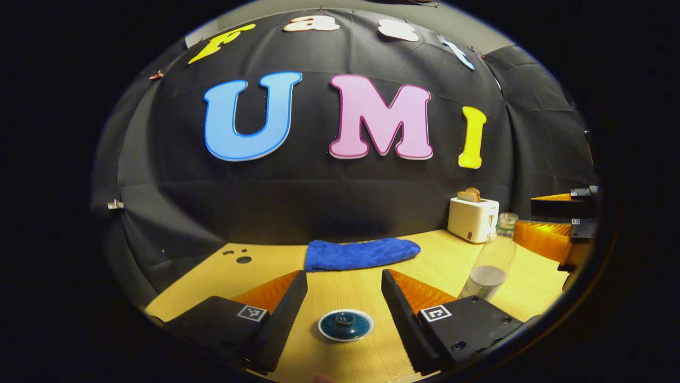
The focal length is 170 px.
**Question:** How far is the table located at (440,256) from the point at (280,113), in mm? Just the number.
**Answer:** 657

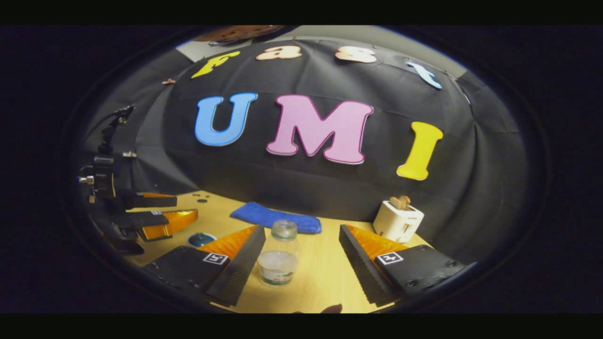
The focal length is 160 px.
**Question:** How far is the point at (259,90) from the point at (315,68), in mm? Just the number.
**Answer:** 279

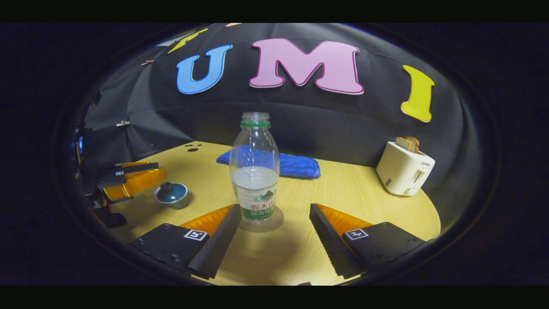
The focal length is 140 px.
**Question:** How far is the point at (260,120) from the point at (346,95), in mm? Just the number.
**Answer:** 442

